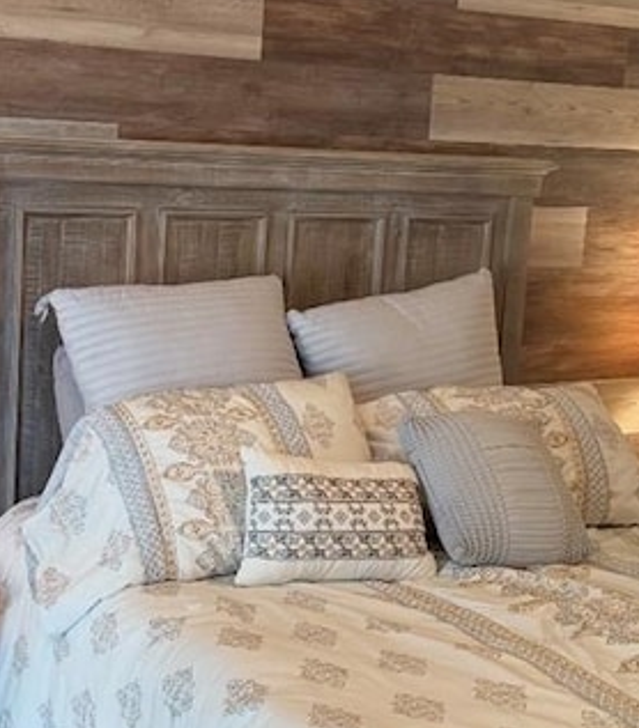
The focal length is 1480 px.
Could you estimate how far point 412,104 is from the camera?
145 inches

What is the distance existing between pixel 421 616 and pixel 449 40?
1686 millimetres

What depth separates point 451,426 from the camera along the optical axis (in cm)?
299

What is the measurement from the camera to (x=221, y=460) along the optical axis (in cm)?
275

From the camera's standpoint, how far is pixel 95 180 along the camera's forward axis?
10.2 feet

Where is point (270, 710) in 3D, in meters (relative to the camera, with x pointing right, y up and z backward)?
(-0.07, -0.50, -2.11)

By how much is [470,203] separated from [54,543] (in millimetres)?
1501

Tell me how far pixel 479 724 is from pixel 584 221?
7.14 ft

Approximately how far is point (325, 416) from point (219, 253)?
0.58 m

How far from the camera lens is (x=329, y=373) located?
10.5 ft

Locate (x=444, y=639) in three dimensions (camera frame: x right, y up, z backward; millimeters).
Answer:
(209, -461, -2460)

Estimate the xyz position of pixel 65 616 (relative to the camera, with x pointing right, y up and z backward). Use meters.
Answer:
(-0.45, -0.45, -2.60)

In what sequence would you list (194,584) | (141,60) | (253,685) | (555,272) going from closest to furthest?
(253,685) → (194,584) → (141,60) → (555,272)

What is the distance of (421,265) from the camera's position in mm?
3643

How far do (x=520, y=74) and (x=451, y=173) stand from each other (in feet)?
1.36

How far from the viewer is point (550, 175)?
3.94m

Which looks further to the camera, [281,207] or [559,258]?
[559,258]

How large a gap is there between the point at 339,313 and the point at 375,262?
0.90 ft

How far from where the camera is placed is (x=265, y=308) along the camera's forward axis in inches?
126

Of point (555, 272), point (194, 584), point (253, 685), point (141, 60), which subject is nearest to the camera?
point (253, 685)

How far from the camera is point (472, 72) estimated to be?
3.77 m

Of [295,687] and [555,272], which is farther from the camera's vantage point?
[555,272]

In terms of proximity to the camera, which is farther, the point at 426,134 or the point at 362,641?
the point at 426,134
